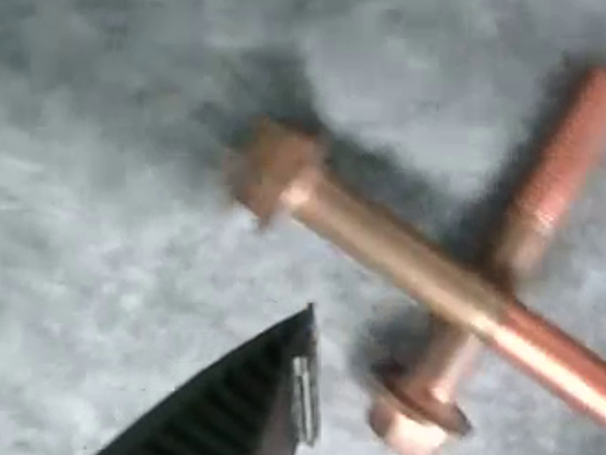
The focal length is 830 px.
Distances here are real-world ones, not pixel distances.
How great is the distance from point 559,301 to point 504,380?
0.019 metres

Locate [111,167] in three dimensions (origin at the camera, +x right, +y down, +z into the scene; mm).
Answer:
(-31, -10, 138)

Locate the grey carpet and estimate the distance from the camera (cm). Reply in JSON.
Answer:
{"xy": [4, 48], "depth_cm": 13.1}

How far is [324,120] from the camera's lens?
14.0 centimetres

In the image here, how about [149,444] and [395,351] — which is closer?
[149,444]

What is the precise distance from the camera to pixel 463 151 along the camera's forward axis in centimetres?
14.5

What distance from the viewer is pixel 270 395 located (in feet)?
0.371

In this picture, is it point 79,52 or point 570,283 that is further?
point 570,283

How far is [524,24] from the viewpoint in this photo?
0.457 feet

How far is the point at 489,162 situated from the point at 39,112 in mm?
76

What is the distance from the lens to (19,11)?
13.0 cm

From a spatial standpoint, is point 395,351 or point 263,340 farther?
point 395,351

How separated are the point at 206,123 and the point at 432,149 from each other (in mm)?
39

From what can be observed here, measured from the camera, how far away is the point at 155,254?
0.143 meters

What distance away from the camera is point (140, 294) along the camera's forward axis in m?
0.145

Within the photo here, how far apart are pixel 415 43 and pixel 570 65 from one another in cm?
2.8

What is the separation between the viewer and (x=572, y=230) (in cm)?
15.1

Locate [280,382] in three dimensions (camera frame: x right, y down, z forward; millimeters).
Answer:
(-3, 21, 115)
